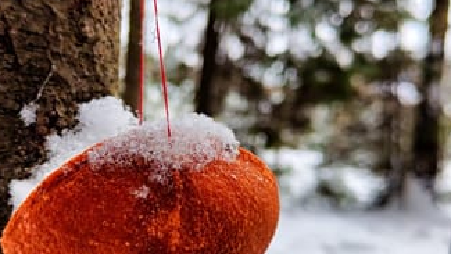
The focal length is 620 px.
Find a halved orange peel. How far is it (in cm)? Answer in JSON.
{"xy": [145, 229], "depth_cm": 17.6}
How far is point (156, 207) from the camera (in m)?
0.176
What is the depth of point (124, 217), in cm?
17.5
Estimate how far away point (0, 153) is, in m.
0.207
